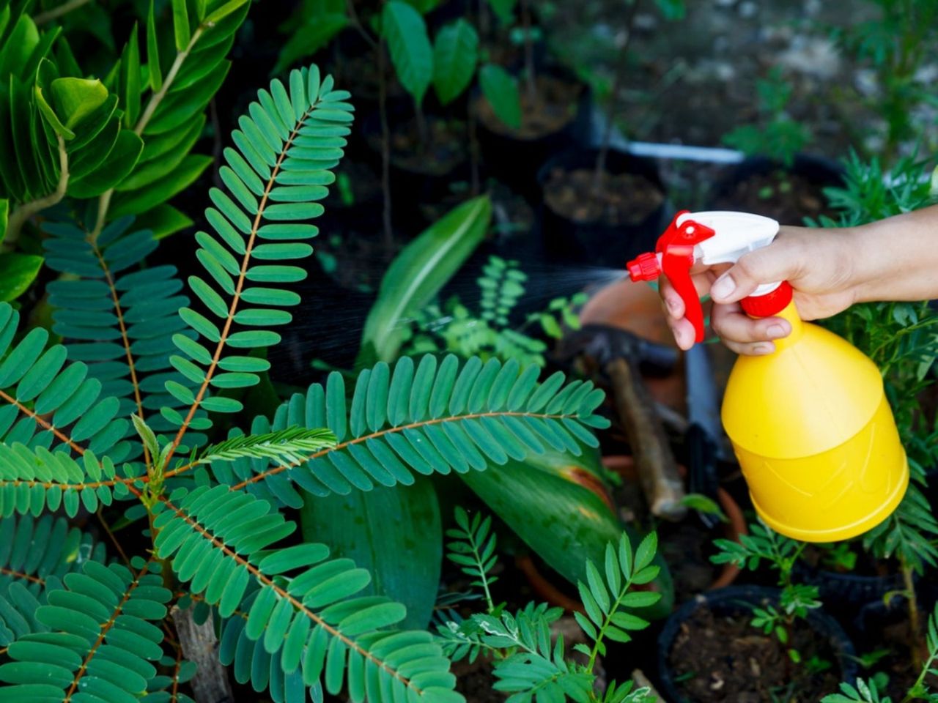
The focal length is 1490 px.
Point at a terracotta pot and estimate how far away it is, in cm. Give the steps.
Position in the image: (722, 499)
Edges: (612, 455), (737, 567)
Apparent size = sqrt((737 - 612)^2 + (567 - 455)^2) = 168 px
Physical size ≈ 14.0 cm
Distance from the camera = focal length * physical size / apparent size = 1490 * 14.0 / 168 = 124.2 cm
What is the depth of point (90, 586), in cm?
82.8
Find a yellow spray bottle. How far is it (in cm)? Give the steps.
Position in the image: (791, 397)
Edges: (684, 211), (867, 529)
Apparent size = sqrt((867 - 684)^2 + (529 - 211)^2) = 367 px
Physical size ≈ 21.9 cm
Distance from the camera = focal length * physical size / apparent size = 1490 * 21.9 / 367 = 88.9 cm
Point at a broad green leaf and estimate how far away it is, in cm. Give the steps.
Position in the image: (561, 514)
Edges: (499, 467), (672, 600)
Apparent size = sqrt((672 - 499)^2 + (600 - 467)^2) = 218 px
Physical size ≈ 15.1 cm
Distance from the camera = focal length * physical size / apparent size = 1490 * 15.1 / 218 = 103.2 cm
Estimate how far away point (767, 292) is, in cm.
87.0
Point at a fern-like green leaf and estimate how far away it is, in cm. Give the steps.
Position in the image: (423, 425)
Edges: (215, 468), (600, 395)
Apparent size = sqrt((600 - 215)^2 + (468 - 395)^2) = 392 px
Physical size ≈ 23.8 cm
Distance from the camera = focal length * physical size / apparent size = 1490 * 23.8 / 392 = 90.5 cm
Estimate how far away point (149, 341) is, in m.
0.972
